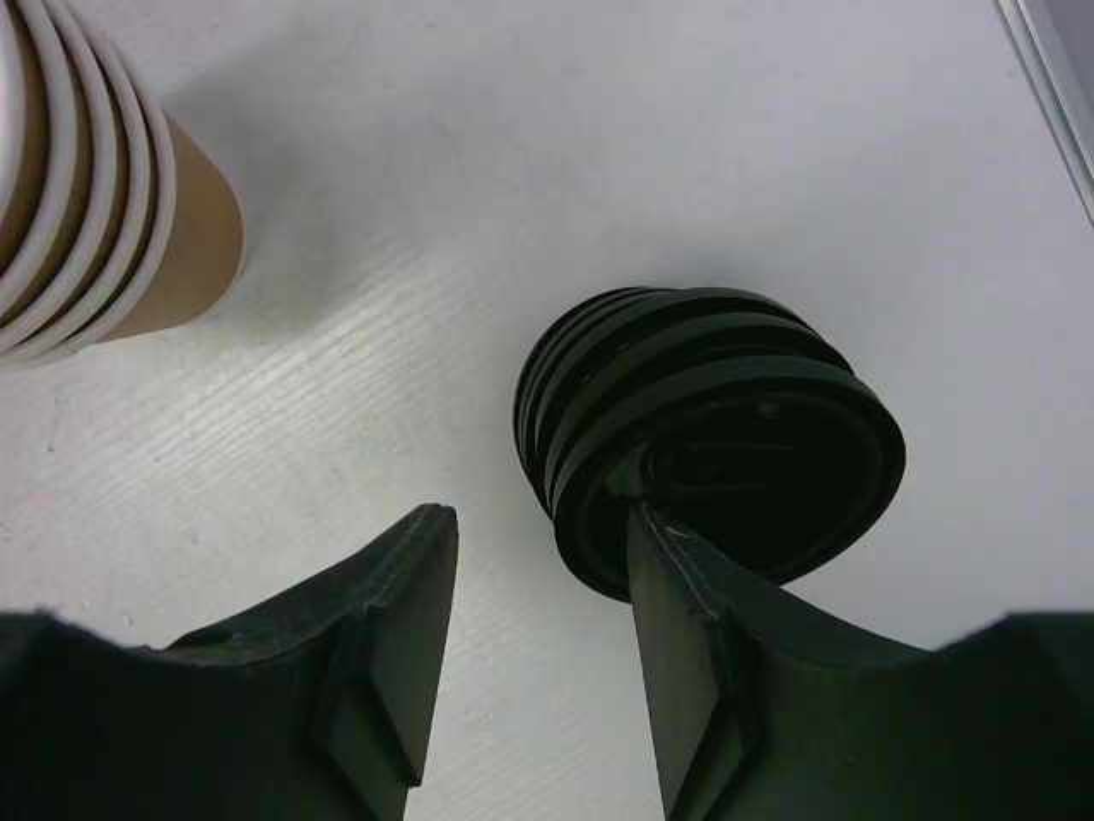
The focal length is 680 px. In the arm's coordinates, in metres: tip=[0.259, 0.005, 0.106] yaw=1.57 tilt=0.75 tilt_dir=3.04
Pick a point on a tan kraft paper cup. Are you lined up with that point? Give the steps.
Tan kraft paper cup: at (202, 255)
Where the gripper would land if lowered straight down: (511, 433)
Offset right in the image ≈ -0.089 m
Offset up in the image ≈ 0.056 m
Image right, in the arm's axes = (cos(yaw), sin(yaw)) = (cos(1.57), sin(1.57)) = (0.001, 1.000)
Image up, in the arm's axes = (-sin(yaw), cos(yaw)) = (-1.000, 0.001)
Move = offset right · image right + offset up · image up = -0.089 · (0.001, 1.000) + 0.056 · (-1.000, 0.001) = (-0.056, -0.089) m
Goal = tip + move = (0.259, 0.005) + (-0.056, -0.089) = (0.203, -0.084) m
Length of the move = √((-0.056)² + (-0.089)²) = 0.105 m
Lined up (within 0.02 m)? 0.105 ≥ 0.02, so no
